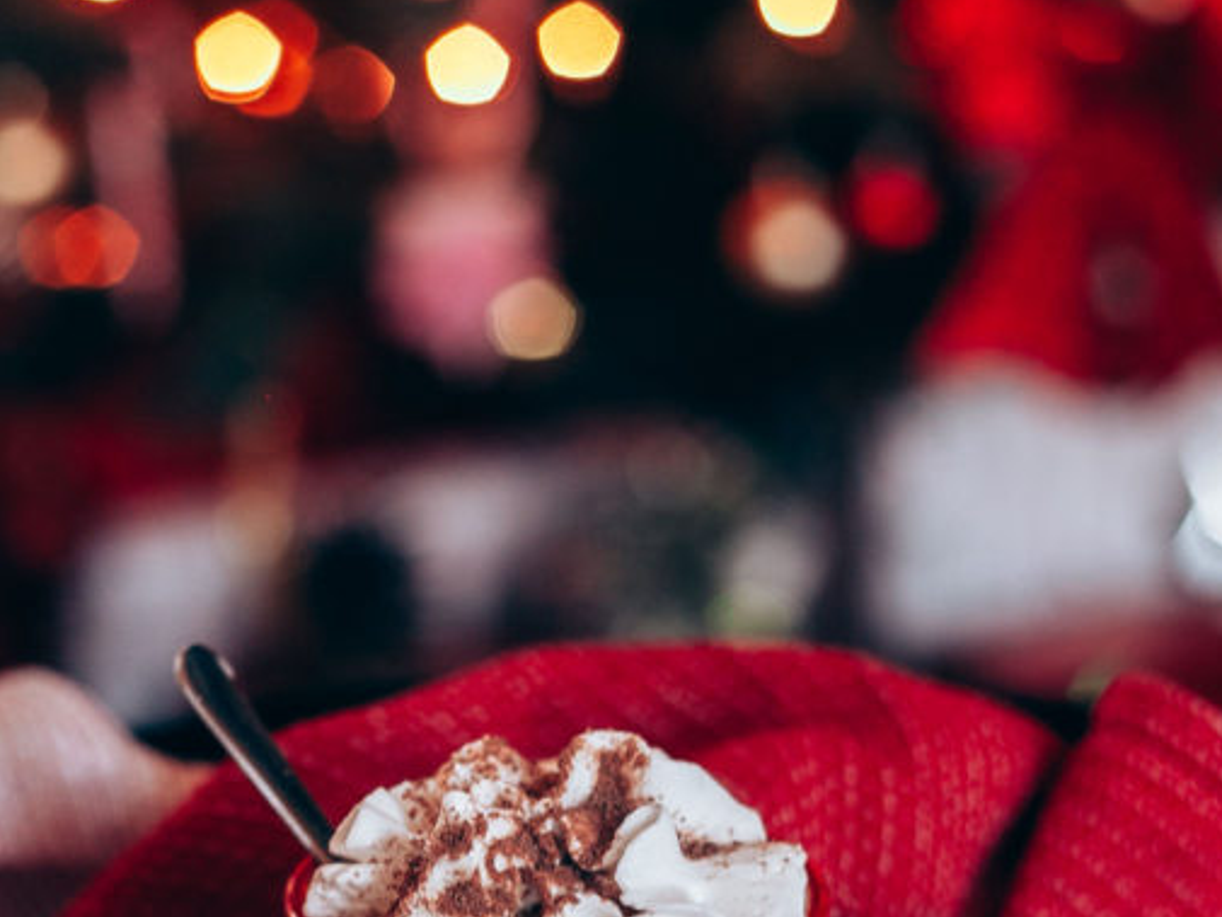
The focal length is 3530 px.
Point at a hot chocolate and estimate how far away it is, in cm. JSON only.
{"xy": [557, 869], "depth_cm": 57.4}
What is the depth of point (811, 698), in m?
0.708
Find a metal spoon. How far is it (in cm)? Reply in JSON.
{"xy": [250, 746], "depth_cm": 62.4}
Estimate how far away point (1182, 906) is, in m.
0.677
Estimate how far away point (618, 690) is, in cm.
70.7
